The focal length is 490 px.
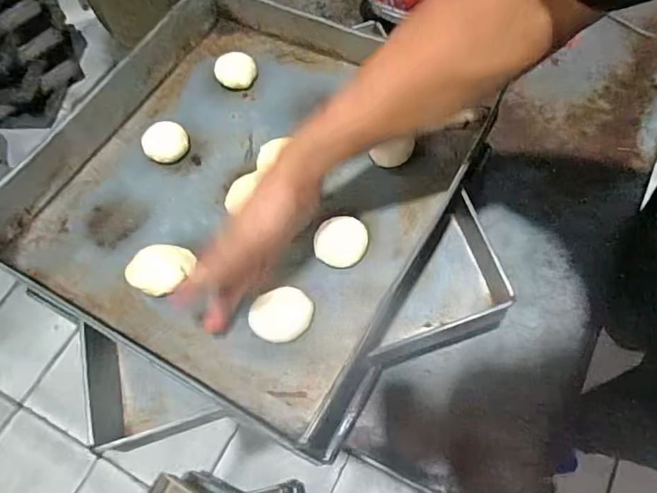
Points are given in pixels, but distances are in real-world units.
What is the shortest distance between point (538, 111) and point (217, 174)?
479mm

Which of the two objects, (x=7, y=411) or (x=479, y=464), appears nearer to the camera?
(x=479, y=464)

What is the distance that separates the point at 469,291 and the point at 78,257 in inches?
17.83

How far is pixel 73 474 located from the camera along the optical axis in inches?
55.48

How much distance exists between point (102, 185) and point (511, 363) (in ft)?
1.794

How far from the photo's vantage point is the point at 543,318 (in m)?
0.577

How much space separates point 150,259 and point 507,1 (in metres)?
0.420

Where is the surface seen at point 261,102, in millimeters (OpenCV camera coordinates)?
(-84, -188, 658)

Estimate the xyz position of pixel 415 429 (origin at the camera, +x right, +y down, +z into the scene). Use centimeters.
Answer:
(10.1, 21.1, 54.9)

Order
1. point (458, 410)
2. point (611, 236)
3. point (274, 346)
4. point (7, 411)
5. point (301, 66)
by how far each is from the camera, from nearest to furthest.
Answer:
1. point (274, 346)
2. point (458, 410)
3. point (611, 236)
4. point (301, 66)
5. point (7, 411)

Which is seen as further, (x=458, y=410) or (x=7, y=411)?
(x=7, y=411)

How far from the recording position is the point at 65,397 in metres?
1.382

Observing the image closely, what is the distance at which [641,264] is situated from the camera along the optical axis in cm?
58.6

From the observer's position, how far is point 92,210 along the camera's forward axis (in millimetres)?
624

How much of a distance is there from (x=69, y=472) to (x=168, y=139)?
1.207 metres

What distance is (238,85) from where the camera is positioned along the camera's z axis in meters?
0.667

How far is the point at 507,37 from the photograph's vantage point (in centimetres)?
33.8

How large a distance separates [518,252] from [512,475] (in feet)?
0.898

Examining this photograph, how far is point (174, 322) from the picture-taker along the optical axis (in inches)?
20.98

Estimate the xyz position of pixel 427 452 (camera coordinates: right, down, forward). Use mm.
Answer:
(113, 233, 536)

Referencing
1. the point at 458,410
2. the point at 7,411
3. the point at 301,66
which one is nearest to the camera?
the point at 458,410

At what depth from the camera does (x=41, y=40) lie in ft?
6.330
